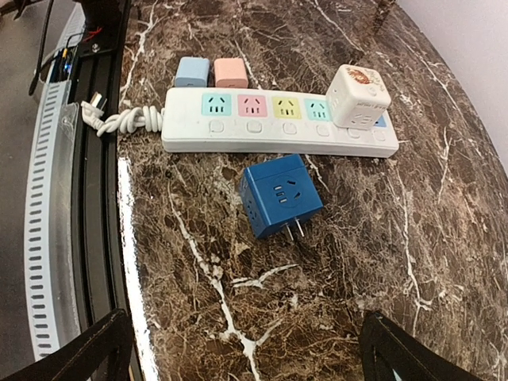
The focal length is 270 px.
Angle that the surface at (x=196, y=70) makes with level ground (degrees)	3
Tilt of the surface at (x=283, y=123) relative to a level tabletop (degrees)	0
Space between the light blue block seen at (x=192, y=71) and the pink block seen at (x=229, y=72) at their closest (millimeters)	8
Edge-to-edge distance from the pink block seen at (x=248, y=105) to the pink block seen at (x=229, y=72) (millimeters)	30
